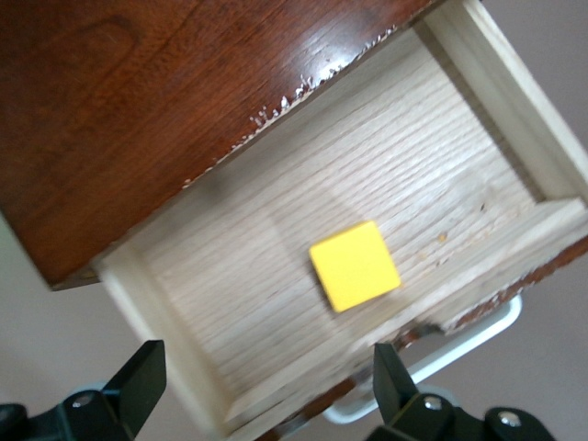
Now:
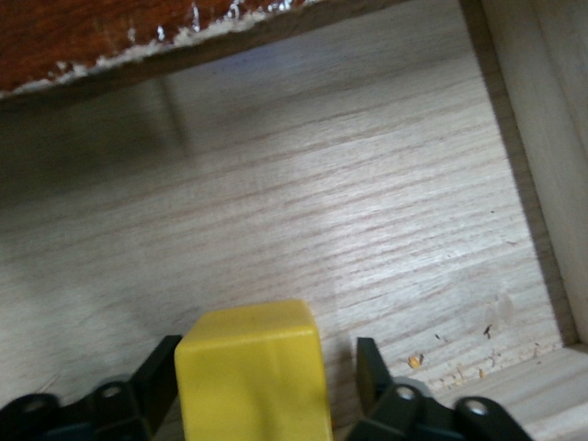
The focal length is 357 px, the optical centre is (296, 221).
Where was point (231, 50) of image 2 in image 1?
[300, 108]
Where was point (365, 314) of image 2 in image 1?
[403, 219]
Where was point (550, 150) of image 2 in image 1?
[485, 88]
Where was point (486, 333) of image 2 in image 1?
[482, 210]
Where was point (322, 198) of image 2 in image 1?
[359, 160]
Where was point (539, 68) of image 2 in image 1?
[461, 46]
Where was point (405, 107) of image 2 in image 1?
[391, 92]
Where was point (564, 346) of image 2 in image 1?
[536, 204]
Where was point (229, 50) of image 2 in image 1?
[299, 108]
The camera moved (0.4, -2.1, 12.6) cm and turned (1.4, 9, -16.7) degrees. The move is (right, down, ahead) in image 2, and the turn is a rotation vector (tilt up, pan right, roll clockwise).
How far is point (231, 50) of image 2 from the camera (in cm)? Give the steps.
Same point in image 1: (300, 108)
Lens distortion: small
Without the rotation = (300, 108) rotated by (-1.4, -9, 16.7) degrees = (276, 115)
Disparity in y = 115 - 50 = 65 px
Pixels from centre = 115 - 221 = -106 px
Depth = (focal length · move down - pixels from centre · move ahead) / disparity = (357 · (-2.1) - (-106) · 12.6) / 65 = (-749.7 - (-1335.6)) / 65 = 585.9 / 65 = 9.0 cm
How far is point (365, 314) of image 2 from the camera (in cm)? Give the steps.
Same point in image 1: (403, 219)
Lens distortion: small
Without the rotation = (403, 219) rotated by (-1.4, -9, 16.7) degrees = (340, 249)
Disparity in y = 249 - 314 = -65 px
Pixels from centre = 249 - 221 = 28 px
Depth = (focal length · move down - pixels from centre · move ahead) / disparity = (357 · (-2.1) - 28 · 12.6) / (-65) = (-749.7 - 352.8) / (-65) = -1102.5 / (-65) = 17.0 cm
